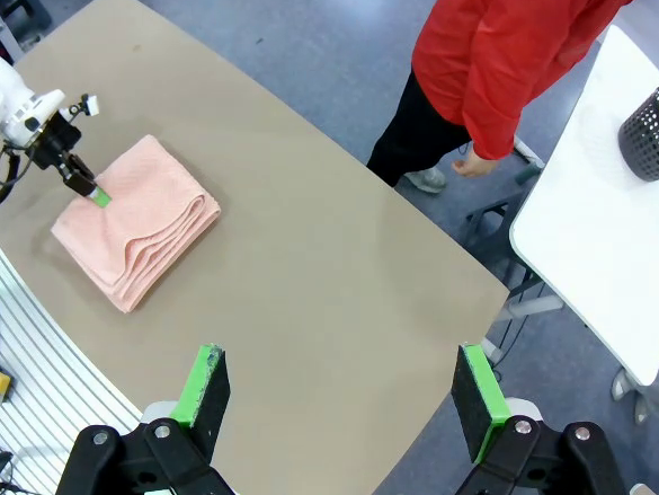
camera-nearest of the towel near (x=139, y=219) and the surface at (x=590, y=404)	towel near (x=139, y=219)
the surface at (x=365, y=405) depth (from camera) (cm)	65.5
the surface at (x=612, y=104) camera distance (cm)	98.4
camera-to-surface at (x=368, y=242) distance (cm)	73.0
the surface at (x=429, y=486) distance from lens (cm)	153.0
